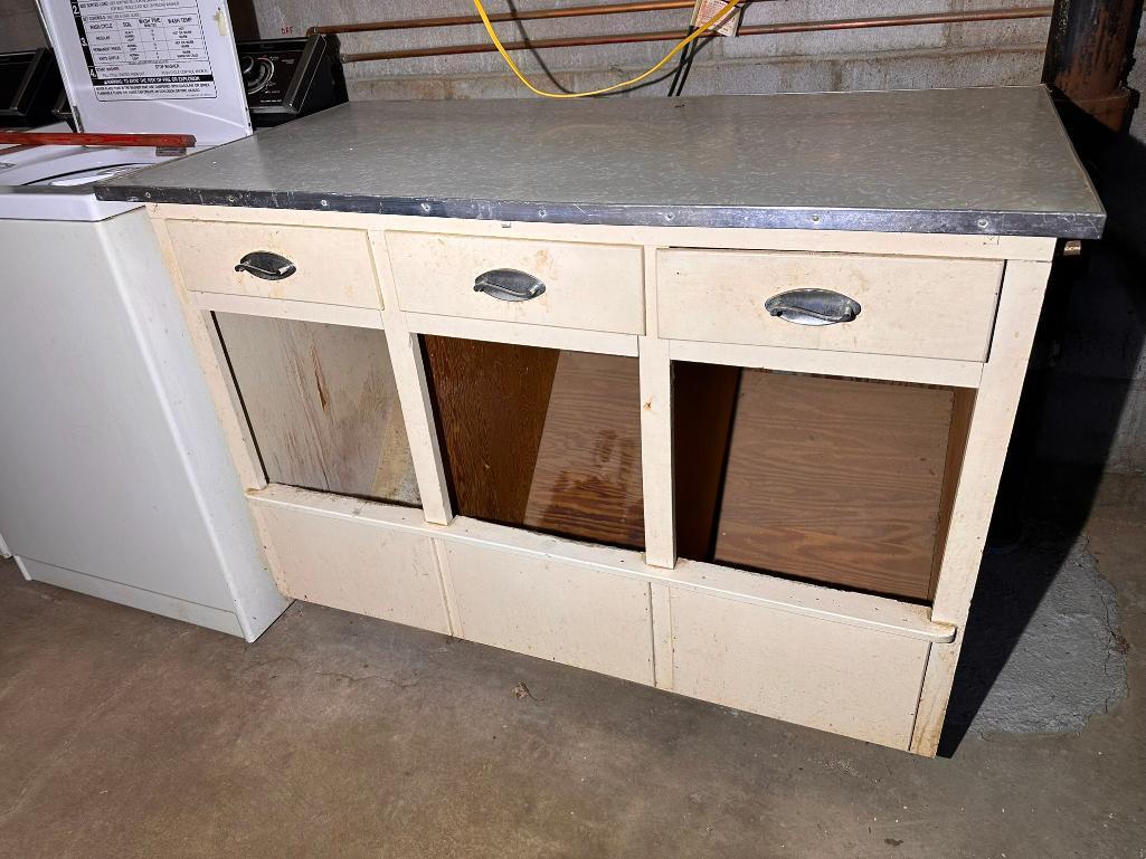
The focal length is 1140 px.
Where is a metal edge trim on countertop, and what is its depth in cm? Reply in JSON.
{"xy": [638, 215], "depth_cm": 157.1}
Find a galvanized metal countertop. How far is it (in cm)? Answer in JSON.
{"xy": [668, 163], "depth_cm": 174.8}
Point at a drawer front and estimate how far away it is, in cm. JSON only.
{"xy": [873, 284], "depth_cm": 152.3}
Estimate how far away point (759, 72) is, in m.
2.24
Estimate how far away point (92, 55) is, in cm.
232.2
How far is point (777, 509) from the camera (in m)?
2.19
